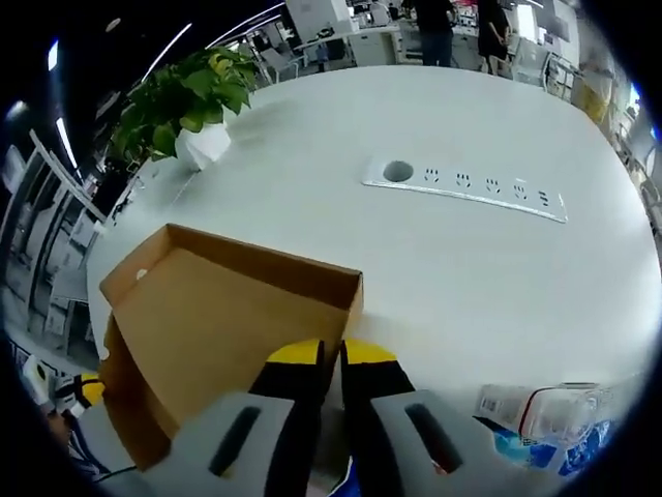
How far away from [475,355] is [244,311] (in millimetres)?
207

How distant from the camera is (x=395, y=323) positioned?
0.176 metres

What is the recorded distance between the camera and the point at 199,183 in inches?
16.70

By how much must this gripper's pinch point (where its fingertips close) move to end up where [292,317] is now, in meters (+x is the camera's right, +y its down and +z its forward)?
(-0.042, 0.003, 0.038)

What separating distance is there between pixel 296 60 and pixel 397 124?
3171 millimetres

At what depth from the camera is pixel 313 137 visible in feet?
1.204

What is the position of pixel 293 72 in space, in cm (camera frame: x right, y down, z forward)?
(-46.9, -211.8, 204.8)

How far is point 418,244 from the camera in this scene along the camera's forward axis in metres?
0.207

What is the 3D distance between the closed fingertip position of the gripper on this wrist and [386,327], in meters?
0.064

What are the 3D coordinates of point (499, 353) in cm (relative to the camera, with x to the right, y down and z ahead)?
(14.6, 9.5, 12.9)

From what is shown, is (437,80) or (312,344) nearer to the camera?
(312,344)

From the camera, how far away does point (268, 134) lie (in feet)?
1.435

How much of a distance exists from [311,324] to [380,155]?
0.245m

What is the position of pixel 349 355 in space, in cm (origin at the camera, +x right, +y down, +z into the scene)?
(0.8, 5.2, 9.3)

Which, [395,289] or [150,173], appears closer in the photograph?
[395,289]

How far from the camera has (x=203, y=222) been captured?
336 mm

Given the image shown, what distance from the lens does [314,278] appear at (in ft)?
0.518

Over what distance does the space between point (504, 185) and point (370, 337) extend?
9.66 inches

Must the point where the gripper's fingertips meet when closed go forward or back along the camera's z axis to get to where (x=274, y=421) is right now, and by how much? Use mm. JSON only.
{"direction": "back", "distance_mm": 80}

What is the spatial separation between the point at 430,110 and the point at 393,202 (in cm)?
25.5

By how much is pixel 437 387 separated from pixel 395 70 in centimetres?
76.0

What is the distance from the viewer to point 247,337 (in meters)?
0.158

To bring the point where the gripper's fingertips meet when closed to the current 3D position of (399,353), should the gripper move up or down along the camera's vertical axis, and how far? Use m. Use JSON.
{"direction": "down", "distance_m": 0.037}

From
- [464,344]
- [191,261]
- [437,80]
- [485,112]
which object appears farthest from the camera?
[437,80]

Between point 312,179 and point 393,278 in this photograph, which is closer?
point 393,278

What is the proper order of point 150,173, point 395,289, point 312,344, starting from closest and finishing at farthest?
point 312,344 < point 395,289 < point 150,173

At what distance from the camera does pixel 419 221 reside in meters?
0.219
